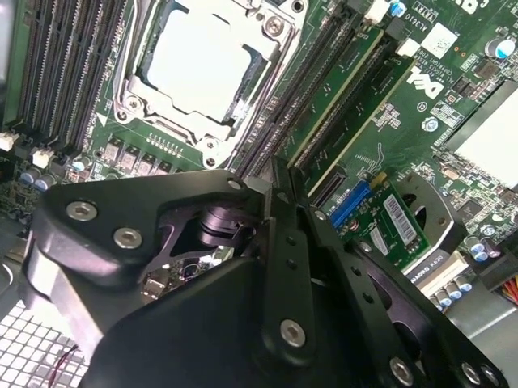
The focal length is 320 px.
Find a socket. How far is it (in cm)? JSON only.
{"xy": [198, 68], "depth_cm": 15.9}
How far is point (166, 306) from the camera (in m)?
0.065
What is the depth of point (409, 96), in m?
0.166
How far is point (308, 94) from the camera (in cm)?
16.7
